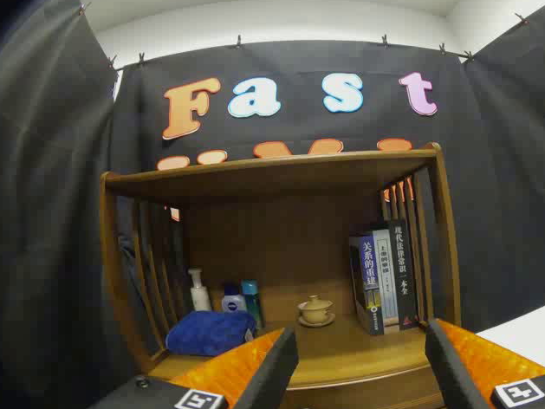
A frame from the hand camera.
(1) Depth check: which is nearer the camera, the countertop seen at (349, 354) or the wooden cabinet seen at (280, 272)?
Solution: The countertop.
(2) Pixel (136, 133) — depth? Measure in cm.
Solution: Around 129.2 centimeters.
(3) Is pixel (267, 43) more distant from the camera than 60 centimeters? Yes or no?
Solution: Yes.
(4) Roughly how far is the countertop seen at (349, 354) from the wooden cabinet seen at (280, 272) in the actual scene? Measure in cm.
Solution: Around 34.6 centimeters.
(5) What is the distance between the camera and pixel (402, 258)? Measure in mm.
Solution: Around 539 millimeters.
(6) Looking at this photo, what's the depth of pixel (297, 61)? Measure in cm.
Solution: Around 130.9 centimeters.
